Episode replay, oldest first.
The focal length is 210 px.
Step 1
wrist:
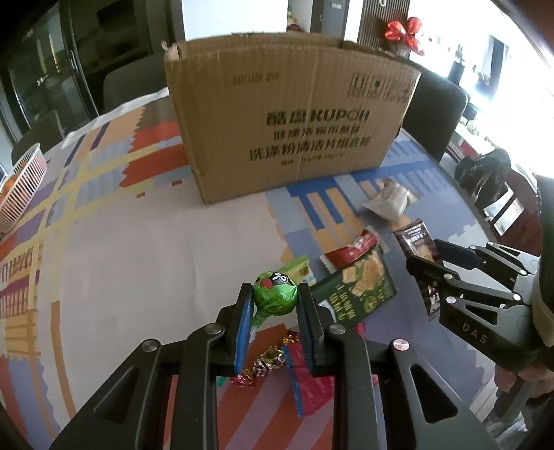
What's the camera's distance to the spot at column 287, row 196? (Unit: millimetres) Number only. 227
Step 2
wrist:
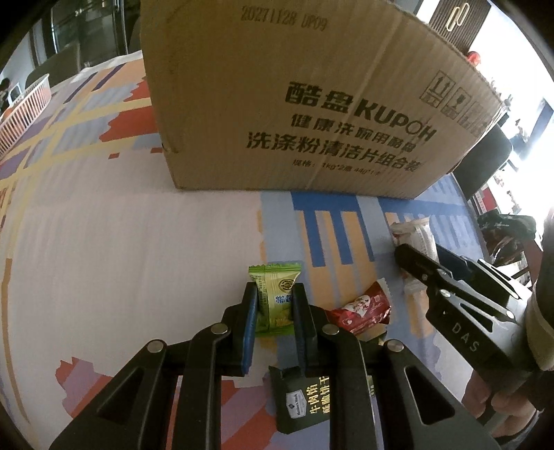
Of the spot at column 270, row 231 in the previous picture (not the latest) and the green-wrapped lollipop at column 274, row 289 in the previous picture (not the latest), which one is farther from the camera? spot at column 270, row 231 in the previous picture (not the latest)
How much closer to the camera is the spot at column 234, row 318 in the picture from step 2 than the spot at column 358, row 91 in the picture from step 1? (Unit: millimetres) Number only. 54
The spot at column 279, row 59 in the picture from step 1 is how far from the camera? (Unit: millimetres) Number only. 107
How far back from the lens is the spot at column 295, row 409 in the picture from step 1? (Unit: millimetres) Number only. 123
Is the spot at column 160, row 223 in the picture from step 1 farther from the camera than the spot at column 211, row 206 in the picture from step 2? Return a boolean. true
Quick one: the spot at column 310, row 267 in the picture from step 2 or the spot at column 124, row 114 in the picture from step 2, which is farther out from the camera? spot at column 124, row 114 in the picture from step 2
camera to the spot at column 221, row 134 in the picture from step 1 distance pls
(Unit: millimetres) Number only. 148
